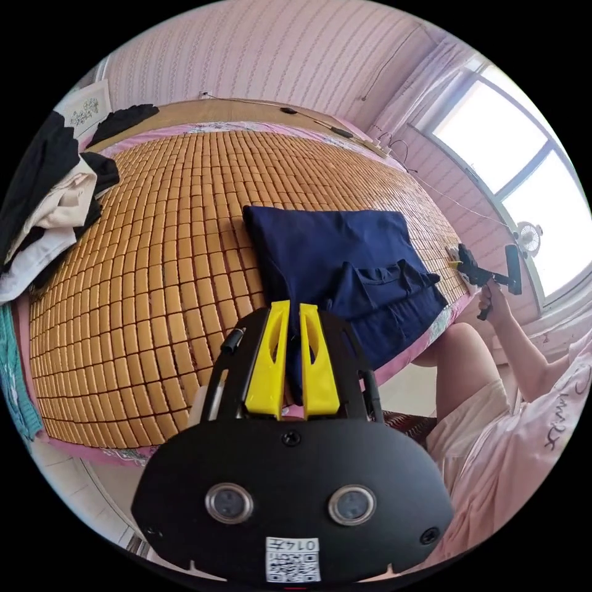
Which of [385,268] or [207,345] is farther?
[385,268]

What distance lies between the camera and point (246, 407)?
6.0 centimetres

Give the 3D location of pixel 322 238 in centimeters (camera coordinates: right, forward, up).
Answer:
(4.9, 35.1, 13.2)

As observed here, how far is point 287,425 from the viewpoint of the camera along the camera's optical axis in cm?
4.9

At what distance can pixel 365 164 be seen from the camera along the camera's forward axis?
683 mm

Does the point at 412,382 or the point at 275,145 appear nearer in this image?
the point at 275,145

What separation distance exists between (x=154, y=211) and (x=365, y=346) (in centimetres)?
49.1

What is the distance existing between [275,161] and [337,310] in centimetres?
48.6

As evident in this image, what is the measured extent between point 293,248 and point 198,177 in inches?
12.26

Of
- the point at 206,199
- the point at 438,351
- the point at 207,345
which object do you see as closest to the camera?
the point at 207,345

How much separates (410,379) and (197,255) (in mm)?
1479

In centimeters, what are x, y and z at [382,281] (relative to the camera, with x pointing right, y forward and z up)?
(18.5, 36.4, 4.5)

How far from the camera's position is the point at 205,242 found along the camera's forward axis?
0.863 ft

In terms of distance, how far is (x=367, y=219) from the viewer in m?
0.437

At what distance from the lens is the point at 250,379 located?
69 millimetres

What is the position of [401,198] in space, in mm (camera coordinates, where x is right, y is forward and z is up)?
(471, 641, 476)

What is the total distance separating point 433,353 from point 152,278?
2.583ft

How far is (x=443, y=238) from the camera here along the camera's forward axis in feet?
2.190

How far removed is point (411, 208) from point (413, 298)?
1.809 feet

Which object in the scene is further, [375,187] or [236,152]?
[375,187]

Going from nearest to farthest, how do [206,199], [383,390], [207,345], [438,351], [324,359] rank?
[324,359] < [207,345] < [206,199] < [438,351] < [383,390]

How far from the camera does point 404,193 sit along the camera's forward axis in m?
0.700

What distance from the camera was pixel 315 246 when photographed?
336mm
